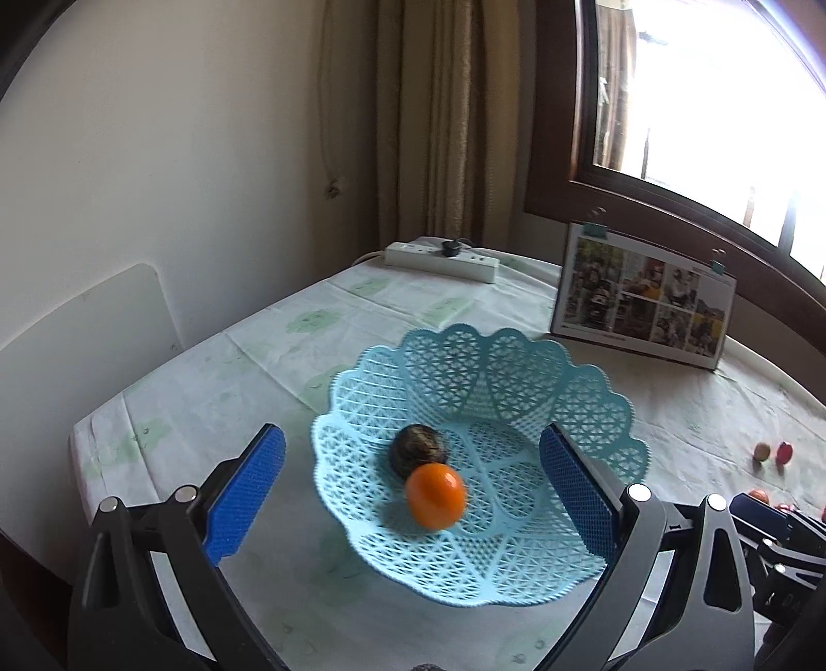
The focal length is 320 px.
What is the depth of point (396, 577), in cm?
10.7
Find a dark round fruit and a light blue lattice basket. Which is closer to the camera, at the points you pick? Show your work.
Dark round fruit: at (417, 448), depth: about 19.9 cm
Light blue lattice basket: at (517, 372), depth: about 25.9 cm
Comparison: 19.9 < 25.9
Answer: dark round fruit
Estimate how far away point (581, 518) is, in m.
0.071
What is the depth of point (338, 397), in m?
0.203
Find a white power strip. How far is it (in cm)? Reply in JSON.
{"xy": [438, 258], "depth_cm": 49.3}
